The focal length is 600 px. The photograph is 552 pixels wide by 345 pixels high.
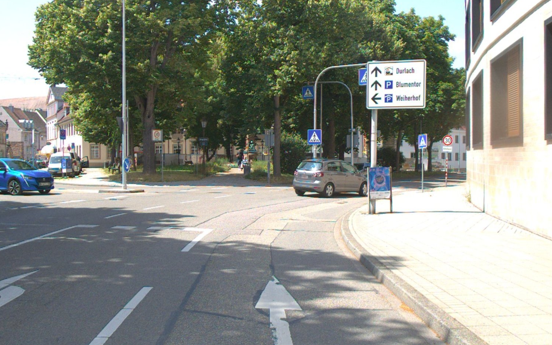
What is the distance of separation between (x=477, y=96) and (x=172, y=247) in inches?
507

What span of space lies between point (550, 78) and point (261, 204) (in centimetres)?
1192

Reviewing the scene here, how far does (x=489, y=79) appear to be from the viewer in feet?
53.0

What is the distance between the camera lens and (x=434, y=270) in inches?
316

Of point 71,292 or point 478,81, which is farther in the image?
point 478,81

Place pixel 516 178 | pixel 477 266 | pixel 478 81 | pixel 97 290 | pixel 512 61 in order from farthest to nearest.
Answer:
pixel 478 81
pixel 512 61
pixel 516 178
pixel 477 266
pixel 97 290

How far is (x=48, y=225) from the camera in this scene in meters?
13.8

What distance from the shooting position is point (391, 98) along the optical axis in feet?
55.0

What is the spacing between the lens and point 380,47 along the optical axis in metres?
48.0

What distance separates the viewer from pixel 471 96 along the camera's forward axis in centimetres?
2120

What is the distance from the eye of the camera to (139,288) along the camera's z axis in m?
7.27

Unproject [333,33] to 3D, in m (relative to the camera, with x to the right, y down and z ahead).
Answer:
(3.76, -8.70, 39.12)

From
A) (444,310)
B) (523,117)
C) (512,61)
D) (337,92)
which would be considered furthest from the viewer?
(337,92)

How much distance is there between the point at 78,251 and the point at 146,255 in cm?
126

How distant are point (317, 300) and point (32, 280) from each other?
366 centimetres

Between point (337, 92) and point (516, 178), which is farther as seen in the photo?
point (337, 92)

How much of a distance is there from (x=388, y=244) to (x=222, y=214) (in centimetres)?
753

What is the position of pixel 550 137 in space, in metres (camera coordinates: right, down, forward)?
(4.92, -0.59, 10.90)

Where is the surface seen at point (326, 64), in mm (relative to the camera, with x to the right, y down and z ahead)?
(3299, -6744, 39269)

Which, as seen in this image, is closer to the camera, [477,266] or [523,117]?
[477,266]

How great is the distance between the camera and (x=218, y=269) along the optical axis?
8476 mm

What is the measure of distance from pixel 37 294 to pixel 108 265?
1868 millimetres

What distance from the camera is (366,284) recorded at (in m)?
7.69
